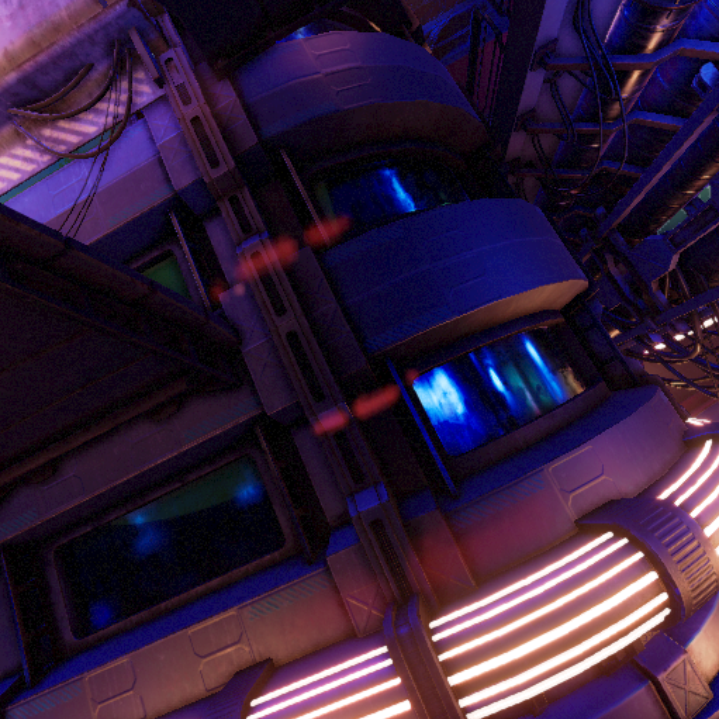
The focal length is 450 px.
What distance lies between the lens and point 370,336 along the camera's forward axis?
4.82 metres

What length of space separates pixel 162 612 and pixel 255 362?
10.5ft

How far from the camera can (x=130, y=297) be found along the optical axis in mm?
3326

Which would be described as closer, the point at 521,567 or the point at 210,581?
the point at 521,567

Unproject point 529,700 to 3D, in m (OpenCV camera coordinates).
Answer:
(1.41, 2.84, 4.01)

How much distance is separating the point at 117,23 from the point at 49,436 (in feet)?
16.2

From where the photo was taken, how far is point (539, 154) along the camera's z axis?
9.40 m

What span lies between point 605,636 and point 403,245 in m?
3.91

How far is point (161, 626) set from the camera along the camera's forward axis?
498 centimetres

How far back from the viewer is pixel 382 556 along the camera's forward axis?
13.7ft

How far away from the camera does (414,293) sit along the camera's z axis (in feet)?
16.1

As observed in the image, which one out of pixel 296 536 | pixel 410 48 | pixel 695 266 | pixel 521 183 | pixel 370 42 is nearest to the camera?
pixel 296 536

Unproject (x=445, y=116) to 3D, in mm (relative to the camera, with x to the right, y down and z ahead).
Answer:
(1235, -3556, 6505)

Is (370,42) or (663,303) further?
(663,303)

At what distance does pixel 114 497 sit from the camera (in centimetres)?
533

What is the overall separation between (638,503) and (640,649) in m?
1.13

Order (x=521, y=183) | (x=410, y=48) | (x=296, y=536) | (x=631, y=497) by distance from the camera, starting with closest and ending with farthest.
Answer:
(x=631, y=497)
(x=296, y=536)
(x=410, y=48)
(x=521, y=183)

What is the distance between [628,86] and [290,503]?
316 inches

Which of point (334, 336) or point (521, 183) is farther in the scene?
point (521, 183)

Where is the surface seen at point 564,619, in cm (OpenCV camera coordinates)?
(154, 196, 361)

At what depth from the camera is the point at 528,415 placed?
557cm

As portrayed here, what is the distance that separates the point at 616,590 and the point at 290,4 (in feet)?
21.5

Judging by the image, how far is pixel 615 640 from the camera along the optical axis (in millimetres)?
3665
